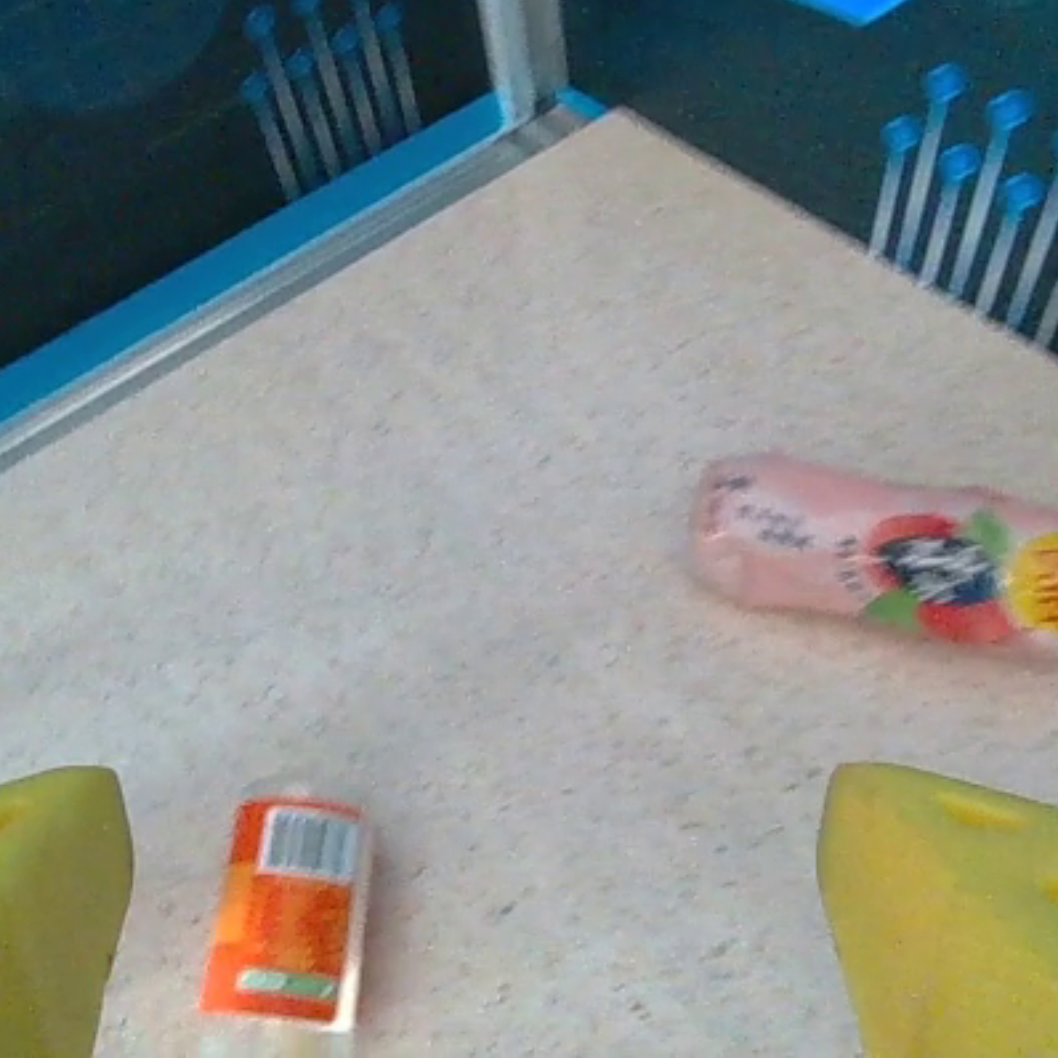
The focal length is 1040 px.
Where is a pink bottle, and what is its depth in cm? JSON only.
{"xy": [921, 567], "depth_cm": 43.6}
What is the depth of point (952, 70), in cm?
51.8
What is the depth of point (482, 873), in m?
0.44
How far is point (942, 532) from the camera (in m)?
0.44
